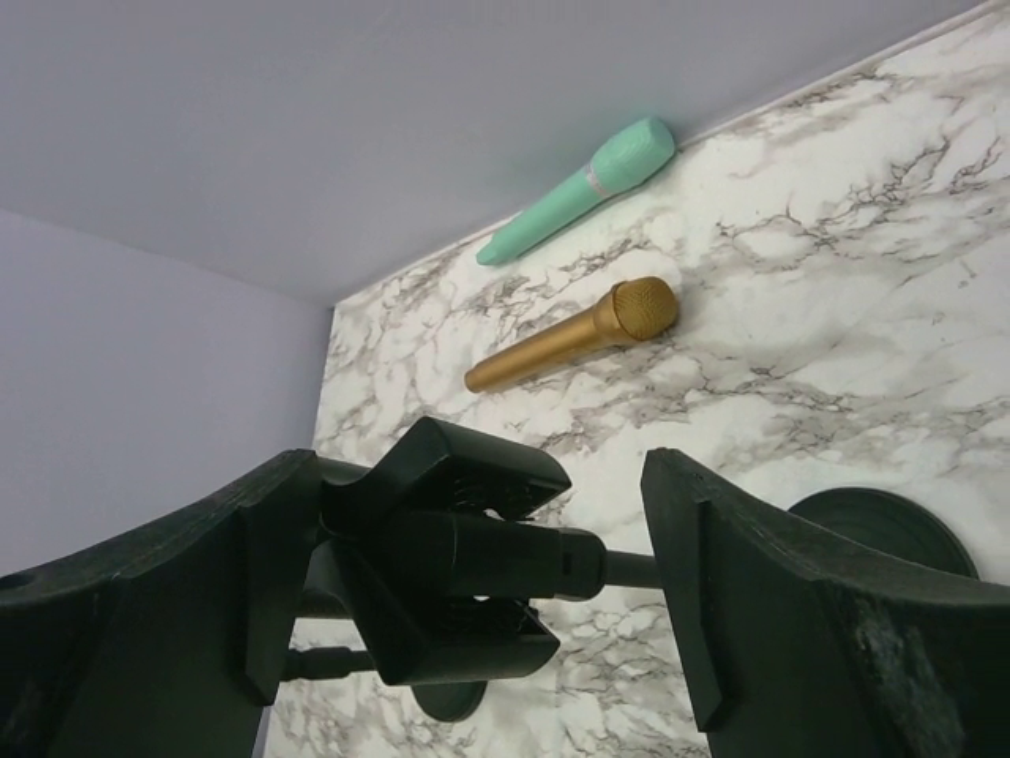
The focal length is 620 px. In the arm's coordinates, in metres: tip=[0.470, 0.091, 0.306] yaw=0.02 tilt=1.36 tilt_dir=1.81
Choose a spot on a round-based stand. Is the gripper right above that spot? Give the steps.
Round-based stand: pixel (878, 520)
Going straight down, the gripper lands at: (483, 464)
Error right in the image ~ 0.003 m
Error up in the image ~ 0.017 m, ignoring height (the point only appears below the landing spot because of the viewpoint)
Image right, in the arm's axes = (cos(yaw), sin(yaw)) = (cos(0.02), sin(0.02)) = (1.000, 0.020)
Image up, in the arm's axes = (-sin(yaw), cos(yaw)) = (-0.020, 1.000)
Move = error right * image right + error up * image up = 0.003 * (1.000, 0.020) + 0.017 * (-0.020, 1.000) = (0.003, 0.017) m
Target = tip + move = (0.470, 0.091) + (0.003, 0.017) = (0.473, 0.108) m
Distance to move = sqrt(0.003**2 + 0.017**2) = 0.017 m
Lined up (within 0.02 m)? 0.017 < 0.02, so yes
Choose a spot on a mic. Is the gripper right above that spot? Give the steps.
Mic: pixel (636, 311)
Going straight down, the gripper lands at: (483, 464)
Error right in the image ~ -0.115 m, ignoring height (the point only appears right of the landing spot because of the viewpoint)
Error up in the image ~ 0.181 m
Image right, in the arm's axes = (cos(yaw), sin(yaw)) = (cos(0.02), sin(0.02)) = (1.000, 0.020)
Image up, in the arm's axes = (-sin(yaw), cos(yaw)) = (-0.020, 1.000)
Move = error right * image right + error up * image up = -0.115 * (1.000, 0.020) + 0.181 * (-0.020, 1.000) = (-0.119, 0.179) m
Target = tip + move = (0.470, 0.091) + (-0.119, 0.179) = (0.351, 0.270) m
Distance to move = sqrt((-0.119)**2 + 0.179**2) = 0.215 m
Lined up (within 0.02 m)? 0.215 >= 0.02, so no
